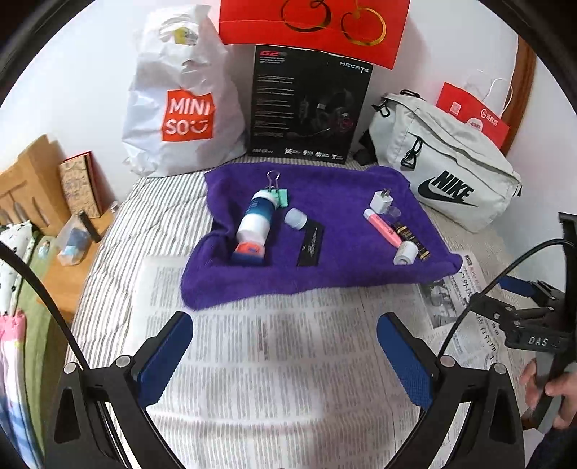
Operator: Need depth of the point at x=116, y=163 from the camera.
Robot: Approx. 467 millimetres.
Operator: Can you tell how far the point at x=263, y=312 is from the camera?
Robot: Approx. 231 millimetres.
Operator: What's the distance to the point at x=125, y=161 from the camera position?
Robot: Approx. 343 millimetres.
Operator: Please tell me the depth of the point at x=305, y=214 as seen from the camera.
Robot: Approx. 326 millimetres.
